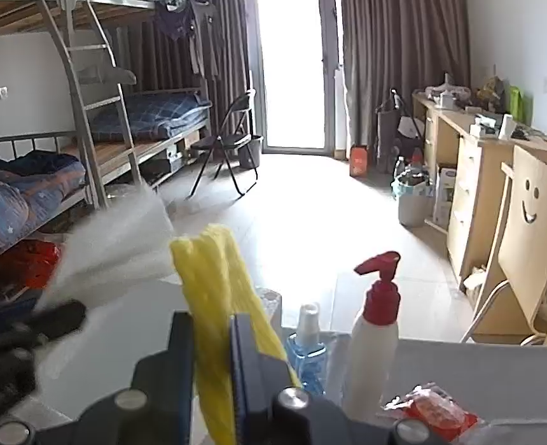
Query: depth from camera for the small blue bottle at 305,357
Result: Roughly 0.33 meters.
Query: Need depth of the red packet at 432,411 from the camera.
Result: The camera is 0.32 meters from the red packet at 432,411.
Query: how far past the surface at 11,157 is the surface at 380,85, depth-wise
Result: Close to 1.18 meters.
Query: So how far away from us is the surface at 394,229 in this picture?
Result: Maybe 2.36 meters.
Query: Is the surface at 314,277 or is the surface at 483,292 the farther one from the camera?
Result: That would be the surface at 314,277.
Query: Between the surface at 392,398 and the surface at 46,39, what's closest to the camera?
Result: It's the surface at 392,398.
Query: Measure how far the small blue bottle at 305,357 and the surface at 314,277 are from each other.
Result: Around 1.60 meters.
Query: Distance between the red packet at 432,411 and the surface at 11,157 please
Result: Looks like 2.62 meters.
